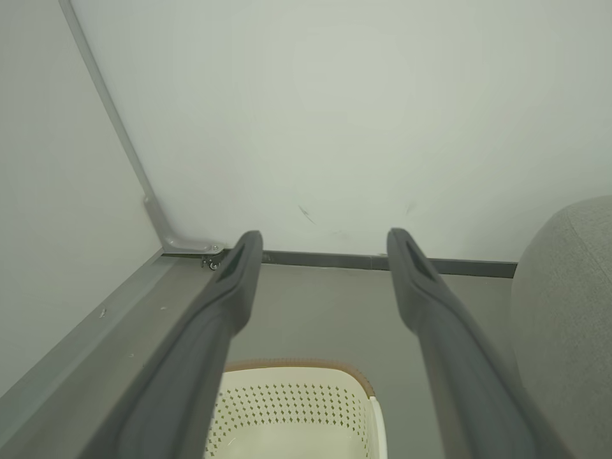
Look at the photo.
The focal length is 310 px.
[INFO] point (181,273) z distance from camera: 41 inches
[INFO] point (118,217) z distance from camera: 36 inches
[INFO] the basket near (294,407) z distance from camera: 22 inches
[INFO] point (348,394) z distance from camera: 19 inches
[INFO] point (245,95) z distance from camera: 30 inches
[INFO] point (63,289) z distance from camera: 30 inches
